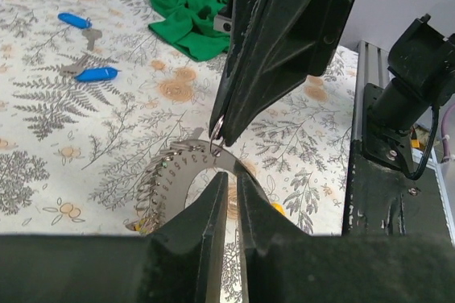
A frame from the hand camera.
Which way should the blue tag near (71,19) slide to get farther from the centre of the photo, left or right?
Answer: Left
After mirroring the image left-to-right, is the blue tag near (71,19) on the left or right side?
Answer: Right
